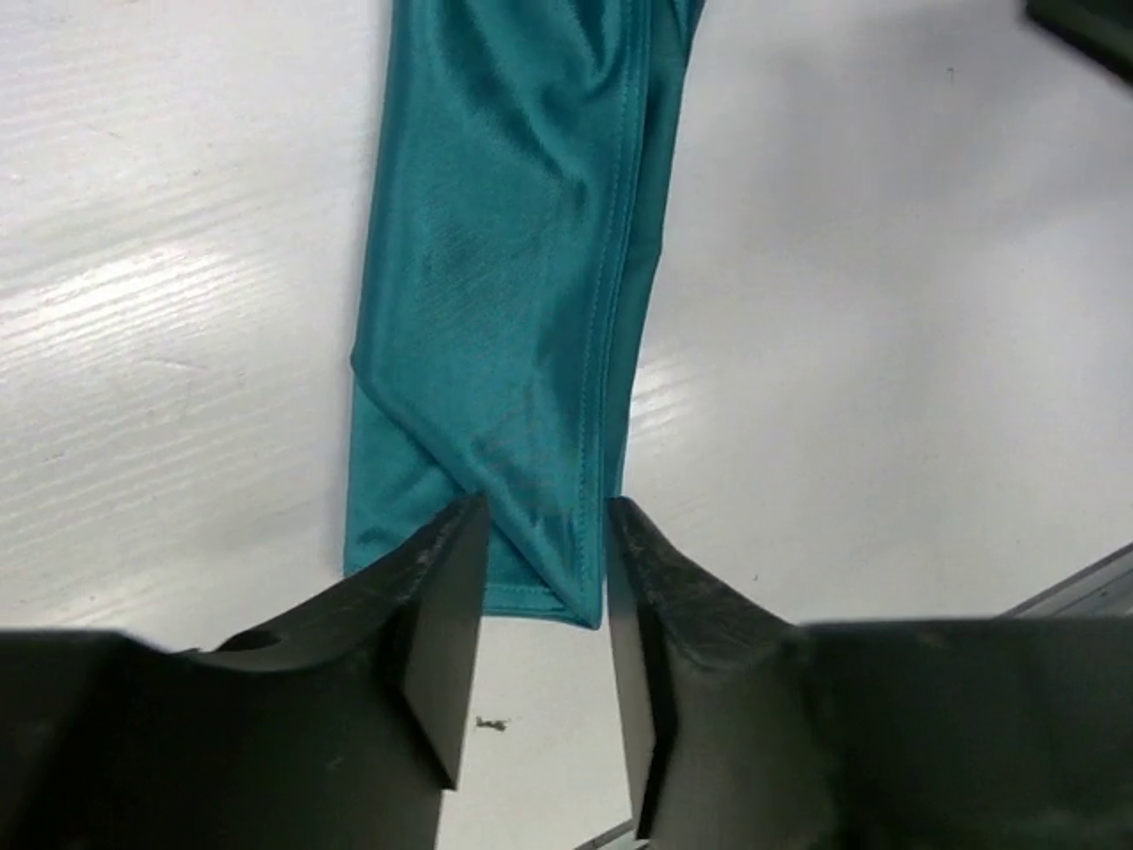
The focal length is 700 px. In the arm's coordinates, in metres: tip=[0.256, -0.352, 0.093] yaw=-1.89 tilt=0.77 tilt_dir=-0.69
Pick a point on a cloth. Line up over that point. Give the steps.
Cloth: pixel (528, 123)
Going straight down, the gripper lands at: (483, 453)
Gap right in the picture ≈ 0.019 m
Gap up in the picture ≈ 0.097 m
Picture right, in the arm's axes = (cos(yaw), sin(yaw)) = (cos(-1.89), sin(-1.89)) = (-0.314, -0.949)
Picture up, in the arm's axes = (-sin(yaw), cos(yaw)) = (0.949, -0.314)
Move = gap right × picture right + gap up × picture up = 0.019 × (-0.314, -0.949) + 0.097 × (0.949, -0.314) = (0.086, -0.048) m
New position = tip + move = (0.256, -0.352) + (0.086, -0.048) = (0.342, -0.400) m
Length of the move = √(0.086² + (-0.048)²) = 0.098 m
Lined up before moving (within 0.02 m)? 0.098 ≥ 0.02, so no
